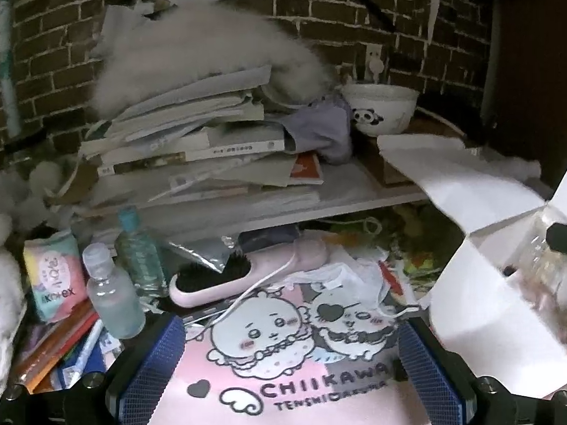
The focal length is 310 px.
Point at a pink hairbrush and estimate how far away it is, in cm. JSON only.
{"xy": [197, 286], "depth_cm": 32.2}
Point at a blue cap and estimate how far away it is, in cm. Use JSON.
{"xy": [130, 220], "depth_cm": 28.5}
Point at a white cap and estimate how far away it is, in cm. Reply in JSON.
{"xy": [96, 257], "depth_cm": 23.8}
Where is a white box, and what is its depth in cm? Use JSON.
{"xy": [482, 320], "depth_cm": 18.7}
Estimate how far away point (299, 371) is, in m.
0.275
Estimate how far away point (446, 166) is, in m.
0.292
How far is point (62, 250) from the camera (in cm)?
27.9
